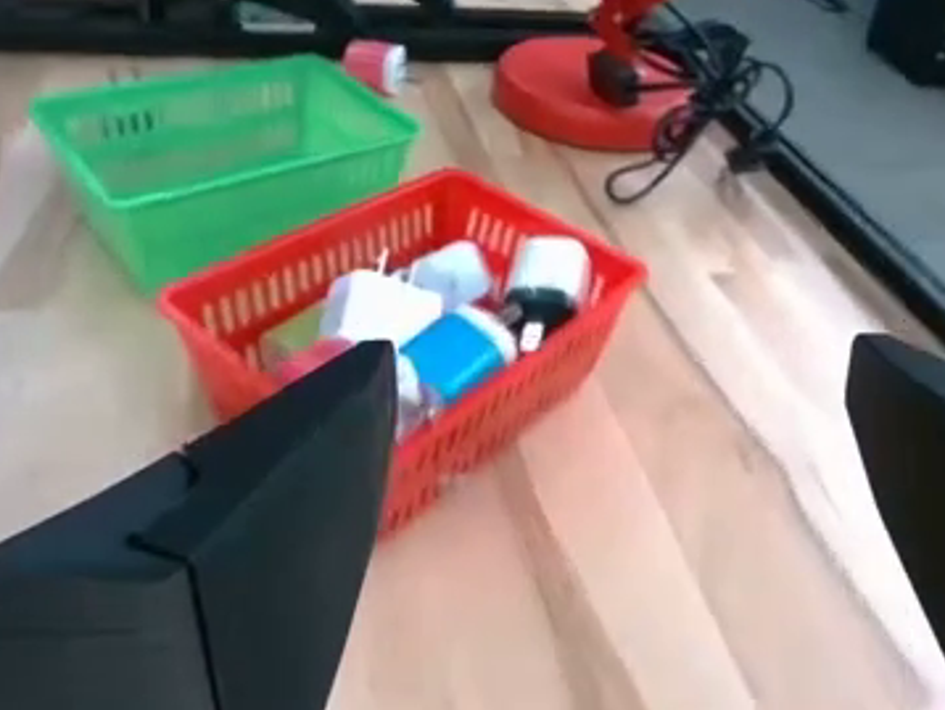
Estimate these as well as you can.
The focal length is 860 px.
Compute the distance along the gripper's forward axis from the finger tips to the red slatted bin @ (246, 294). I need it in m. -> 0.200
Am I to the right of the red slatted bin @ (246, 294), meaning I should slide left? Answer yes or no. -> Yes.
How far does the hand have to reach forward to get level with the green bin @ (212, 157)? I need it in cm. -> 35.1
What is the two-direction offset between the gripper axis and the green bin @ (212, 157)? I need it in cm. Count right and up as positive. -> (-20.2, -6.2)
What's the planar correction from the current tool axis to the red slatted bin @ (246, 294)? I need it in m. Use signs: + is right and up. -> (-0.132, -0.076)
